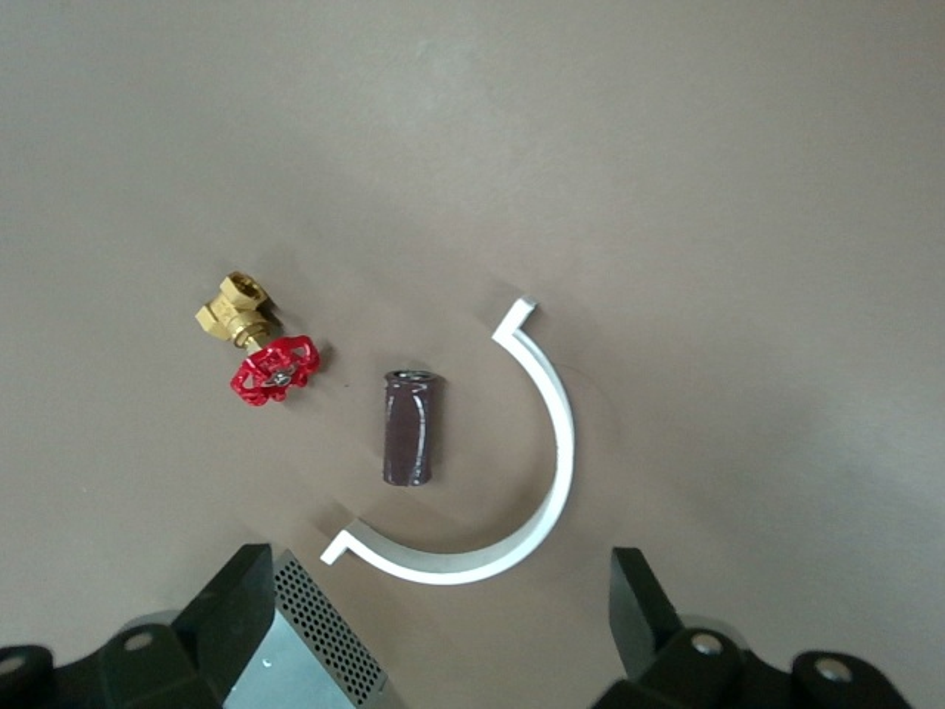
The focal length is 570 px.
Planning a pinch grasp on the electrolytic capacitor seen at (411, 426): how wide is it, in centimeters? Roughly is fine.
My estimate is 3 centimeters.

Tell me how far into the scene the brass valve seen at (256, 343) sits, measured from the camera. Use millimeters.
About 325 millimeters.

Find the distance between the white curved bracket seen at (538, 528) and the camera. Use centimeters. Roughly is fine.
It's roughly 31 centimeters from the lens.

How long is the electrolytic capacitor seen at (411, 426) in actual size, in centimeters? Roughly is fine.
around 6 centimeters

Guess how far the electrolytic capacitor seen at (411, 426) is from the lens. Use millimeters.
Somewhere near 317 millimeters.

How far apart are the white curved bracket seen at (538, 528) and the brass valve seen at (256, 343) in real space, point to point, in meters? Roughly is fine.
Looks like 0.19 meters.

